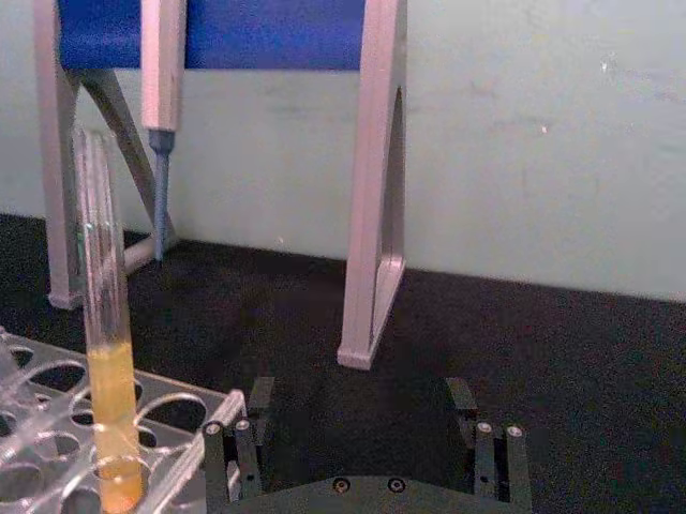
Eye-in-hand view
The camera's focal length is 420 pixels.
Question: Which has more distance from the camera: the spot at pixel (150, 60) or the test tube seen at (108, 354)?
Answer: spot at pixel (150, 60)

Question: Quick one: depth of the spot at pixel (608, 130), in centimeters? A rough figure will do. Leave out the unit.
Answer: 36

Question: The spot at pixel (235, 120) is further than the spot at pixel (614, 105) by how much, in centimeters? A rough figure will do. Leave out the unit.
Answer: 10

